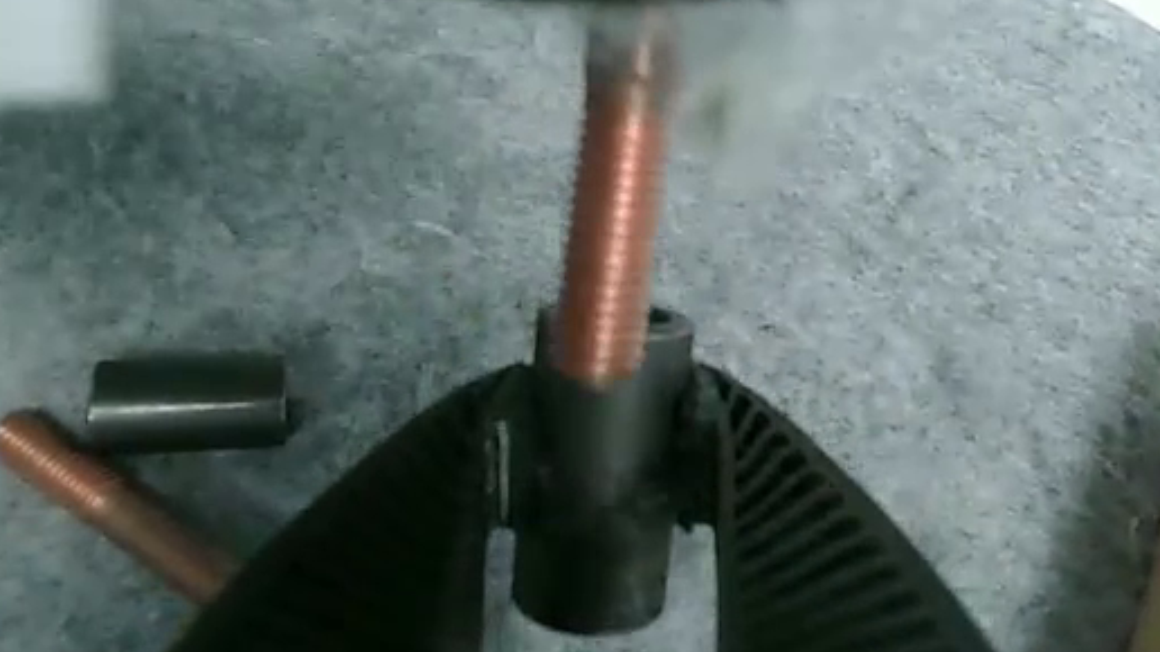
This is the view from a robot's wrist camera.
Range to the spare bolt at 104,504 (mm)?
179 mm

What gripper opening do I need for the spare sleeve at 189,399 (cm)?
1.8 cm

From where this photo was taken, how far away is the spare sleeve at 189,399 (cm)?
18.9 cm

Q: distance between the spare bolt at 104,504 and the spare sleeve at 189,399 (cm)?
2.2 cm

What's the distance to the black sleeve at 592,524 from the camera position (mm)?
115 mm

